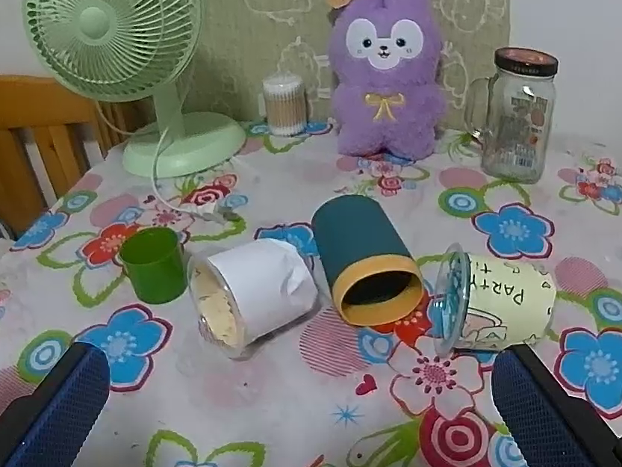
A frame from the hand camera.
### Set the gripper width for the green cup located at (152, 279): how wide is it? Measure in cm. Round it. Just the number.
5

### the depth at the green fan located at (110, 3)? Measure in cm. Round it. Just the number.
39

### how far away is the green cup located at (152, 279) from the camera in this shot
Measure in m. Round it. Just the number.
0.35

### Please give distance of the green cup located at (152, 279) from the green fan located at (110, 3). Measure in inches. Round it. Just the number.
11

